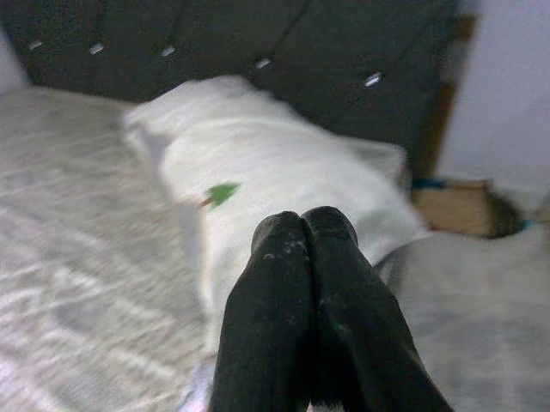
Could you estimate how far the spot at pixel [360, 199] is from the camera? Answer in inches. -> ~20.6 in
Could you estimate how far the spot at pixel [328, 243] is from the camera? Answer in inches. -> ~3.0 in
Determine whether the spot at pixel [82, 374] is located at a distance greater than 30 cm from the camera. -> Yes
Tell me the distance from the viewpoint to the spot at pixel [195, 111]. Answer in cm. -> ~64.1 cm
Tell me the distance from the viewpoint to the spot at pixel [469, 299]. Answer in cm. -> ~92.1 cm
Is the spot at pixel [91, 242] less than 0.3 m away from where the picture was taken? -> No
